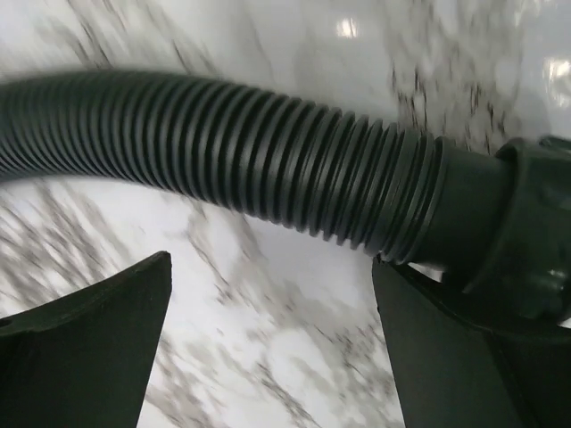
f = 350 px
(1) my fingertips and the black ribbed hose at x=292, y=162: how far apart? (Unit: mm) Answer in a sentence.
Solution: It measures 54 millimeters.
